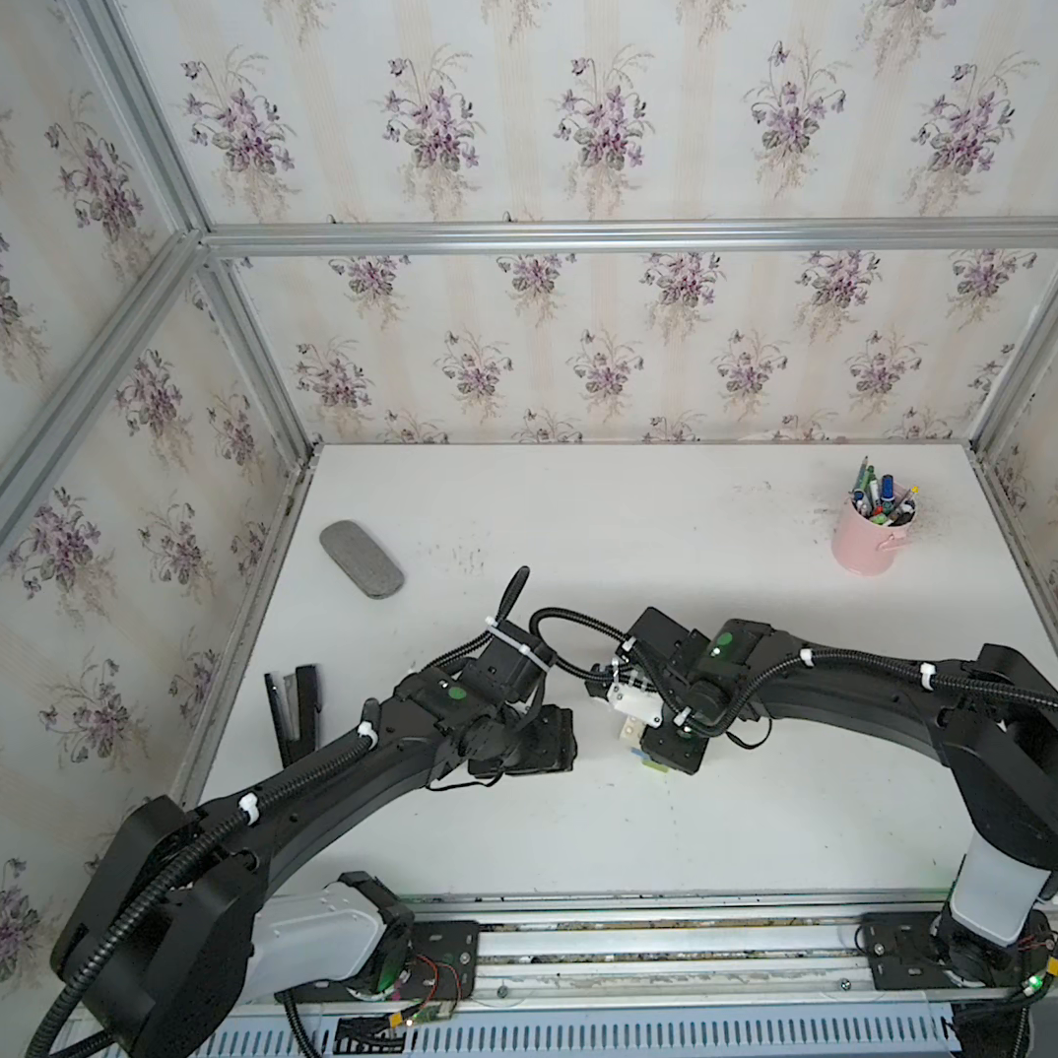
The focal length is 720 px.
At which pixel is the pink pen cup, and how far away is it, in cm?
(869, 530), 98.3 cm
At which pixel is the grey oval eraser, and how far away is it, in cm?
(346, 543), 105.0 cm
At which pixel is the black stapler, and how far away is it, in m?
(294, 696), 0.903 m
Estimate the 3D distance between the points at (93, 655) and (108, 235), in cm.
46.6
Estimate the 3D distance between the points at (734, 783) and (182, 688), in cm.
71.6
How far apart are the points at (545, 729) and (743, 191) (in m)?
0.72
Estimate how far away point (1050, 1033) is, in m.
0.71
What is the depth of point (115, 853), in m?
0.42
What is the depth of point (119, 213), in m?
0.82
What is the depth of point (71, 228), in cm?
76.1
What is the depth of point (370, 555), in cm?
104.1
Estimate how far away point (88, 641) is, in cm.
77.8
